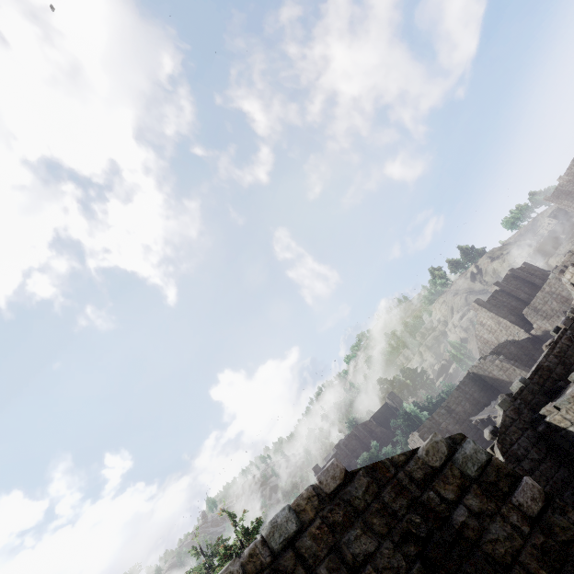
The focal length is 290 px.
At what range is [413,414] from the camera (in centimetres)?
4215

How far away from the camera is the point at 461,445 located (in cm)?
574

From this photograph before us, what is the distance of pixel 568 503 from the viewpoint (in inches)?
376

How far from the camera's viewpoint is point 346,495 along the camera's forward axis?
5.44 metres

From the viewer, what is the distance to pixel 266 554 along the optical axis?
199 inches

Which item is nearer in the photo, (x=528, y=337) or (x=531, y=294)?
(x=528, y=337)

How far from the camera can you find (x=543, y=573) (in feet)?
14.8

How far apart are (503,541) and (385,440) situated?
5063 cm

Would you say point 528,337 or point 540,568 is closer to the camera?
point 540,568

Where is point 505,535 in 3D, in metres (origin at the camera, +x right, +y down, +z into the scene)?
(3.60, 4.09, 4.83)

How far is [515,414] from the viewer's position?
37.9ft

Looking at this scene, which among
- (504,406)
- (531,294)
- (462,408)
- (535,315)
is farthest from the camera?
(531,294)

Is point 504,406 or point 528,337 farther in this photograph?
point 528,337

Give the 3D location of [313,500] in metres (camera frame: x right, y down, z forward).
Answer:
(0.49, 3.97, 5.45)

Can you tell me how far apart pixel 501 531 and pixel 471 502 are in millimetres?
505

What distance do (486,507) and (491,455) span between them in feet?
2.92

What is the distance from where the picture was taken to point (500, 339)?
39.3 metres

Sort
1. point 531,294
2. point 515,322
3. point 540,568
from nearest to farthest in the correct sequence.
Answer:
point 540,568 < point 515,322 < point 531,294

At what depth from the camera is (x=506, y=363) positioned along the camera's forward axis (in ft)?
94.1

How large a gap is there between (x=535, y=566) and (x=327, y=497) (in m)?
3.28

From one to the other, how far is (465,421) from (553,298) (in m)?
16.2

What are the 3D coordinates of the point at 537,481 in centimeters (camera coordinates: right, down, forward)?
(856, 664, 1003)

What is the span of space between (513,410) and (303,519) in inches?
425
